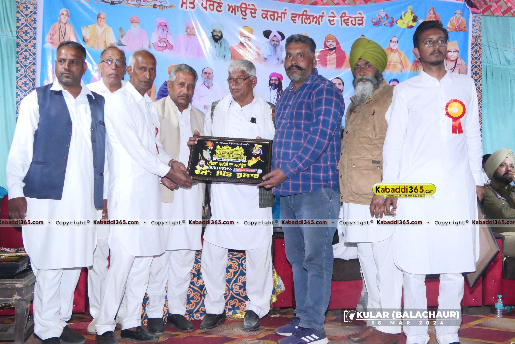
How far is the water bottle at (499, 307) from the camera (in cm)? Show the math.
Edges: (499, 294), (499, 317)
Physical size ≈ 15.8 cm
Size in pixels = 317 - 294 = 23 px
Focal length ≈ 630 px
Distance from the camera = focal length × physical size / size in pixels = 630 × 15.8 / 23 = 432.8 cm
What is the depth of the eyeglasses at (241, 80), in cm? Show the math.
Edges: (226, 79), (253, 77)
Physical size ≈ 16.2 cm
Size in pixels = √((253 - 226)² + (79 - 77)²) = 27 px
Distance from the camera = focal length × physical size / size in pixels = 630 × 16.2 / 27 = 378.0 cm
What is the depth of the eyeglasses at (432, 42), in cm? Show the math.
Edges: (423, 43), (447, 42)
Physical size ≈ 13.0 cm
Size in pixels = √((447 - 423)² + (43 - 42)²) = 24 px
Distance from the camera = focal length × physical size / size in pixels = 630 × 13.0 / 24 = 341.2 cm
